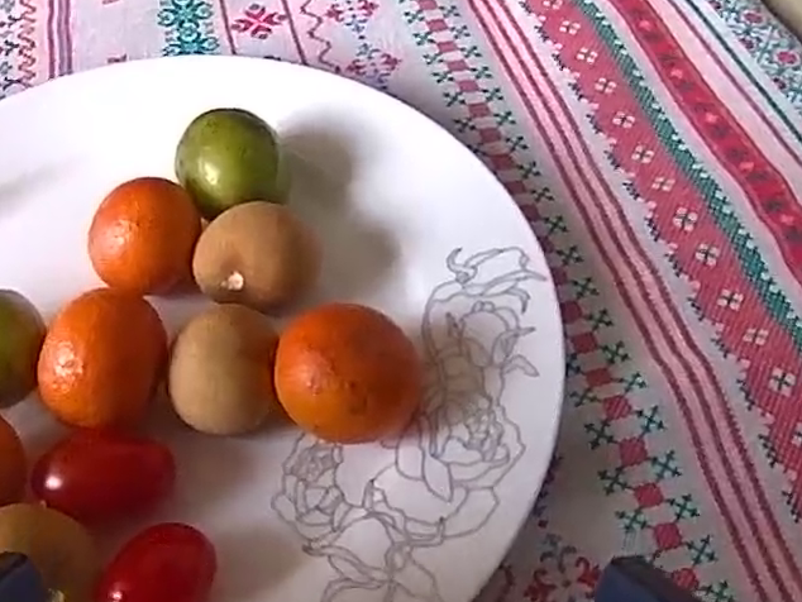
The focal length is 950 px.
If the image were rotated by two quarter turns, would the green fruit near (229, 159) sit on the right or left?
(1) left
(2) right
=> 2
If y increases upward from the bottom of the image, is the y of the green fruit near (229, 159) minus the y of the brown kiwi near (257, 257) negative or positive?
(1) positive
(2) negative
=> 1
